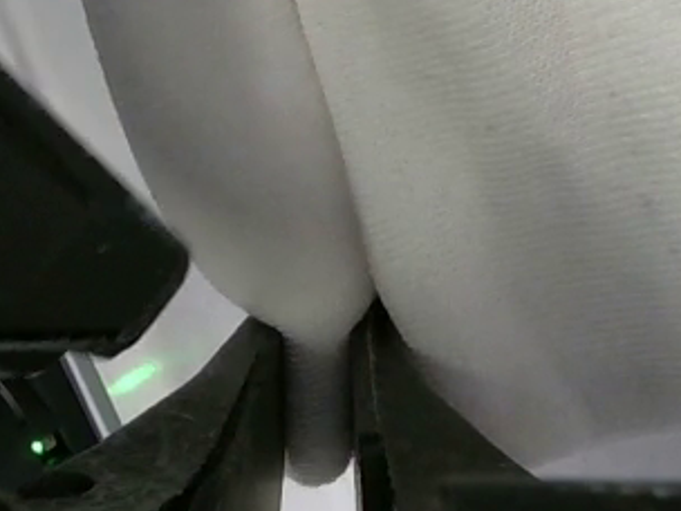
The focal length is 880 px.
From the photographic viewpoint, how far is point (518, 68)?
10.4 centimetres

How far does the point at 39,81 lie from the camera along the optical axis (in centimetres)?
21.4

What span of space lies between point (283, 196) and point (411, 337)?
0.03m

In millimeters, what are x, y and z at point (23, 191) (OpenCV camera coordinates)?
(-31, -6, 87)

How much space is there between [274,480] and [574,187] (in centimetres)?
5.7

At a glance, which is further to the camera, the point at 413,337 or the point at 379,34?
the point at 413,337

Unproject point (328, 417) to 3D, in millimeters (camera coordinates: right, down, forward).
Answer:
(-2, 26, 143)

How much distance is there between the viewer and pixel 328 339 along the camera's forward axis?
13.5 cm

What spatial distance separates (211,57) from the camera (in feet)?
0.39

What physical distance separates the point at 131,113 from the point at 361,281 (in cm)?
4.2

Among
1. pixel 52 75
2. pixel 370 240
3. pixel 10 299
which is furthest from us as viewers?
pixel 52 75

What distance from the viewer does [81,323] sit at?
89 mm

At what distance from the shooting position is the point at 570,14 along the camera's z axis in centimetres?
9.6

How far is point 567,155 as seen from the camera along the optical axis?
4.18 inches

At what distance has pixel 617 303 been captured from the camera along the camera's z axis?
113 mm

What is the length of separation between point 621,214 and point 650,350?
0.79 inches

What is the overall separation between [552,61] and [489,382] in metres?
0.05

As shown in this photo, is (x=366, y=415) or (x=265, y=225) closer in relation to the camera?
(x=366, y=415)

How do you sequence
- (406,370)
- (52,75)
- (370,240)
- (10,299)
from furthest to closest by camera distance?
(52,75) > (370,240) > (406,370) > (10,299)

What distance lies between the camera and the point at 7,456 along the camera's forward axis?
321mm

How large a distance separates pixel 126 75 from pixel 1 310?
50mm

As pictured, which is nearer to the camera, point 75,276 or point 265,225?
point 75,276

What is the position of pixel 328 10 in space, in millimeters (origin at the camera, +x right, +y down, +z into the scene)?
(-2, -33, 118)
